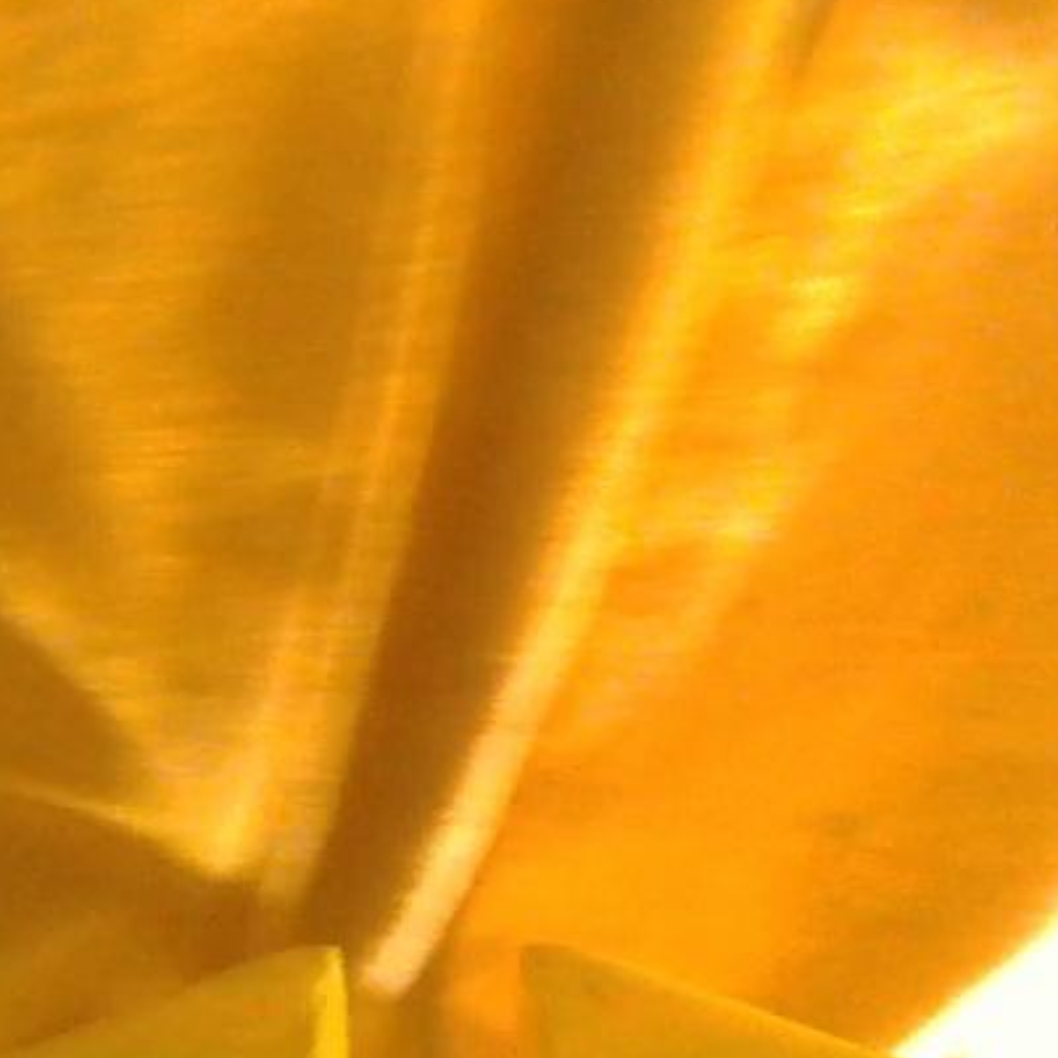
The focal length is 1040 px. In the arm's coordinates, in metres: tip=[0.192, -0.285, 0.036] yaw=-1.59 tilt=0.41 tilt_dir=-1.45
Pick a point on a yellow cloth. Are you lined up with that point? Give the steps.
Yellow cloth: at (426, 476)
Going straight down, the gripper lands at: (386, 928)
Error right in the picture ≈ 0.005 m
Error up in the picture ≈ 0.045 m
Picture right, in the arm's axes = (cos(yaw), sin(yaw)) = (cos(-1.59), sin(-1.59)) = (-0.019, -1.000)
Picture up, in the arm's axes = (-sin(yaw), cos(yaw)) = (1.000, -0.019)
Move = error right · picture right + error up · picture up = 0.005 · (-0.019, -1.000) + 0.045 · (1.000, -0.019) = (0.045, -0.006) m
New position = tip + move = (0.192, -0.285) + (0.045, -0.006) = (0.237, -0.291) m
Distance to move = √(0.045² + (-0.006)²) = 0.045 m
Lined up (within 0.02 m)? 0.045 ≥ 0.02, so no
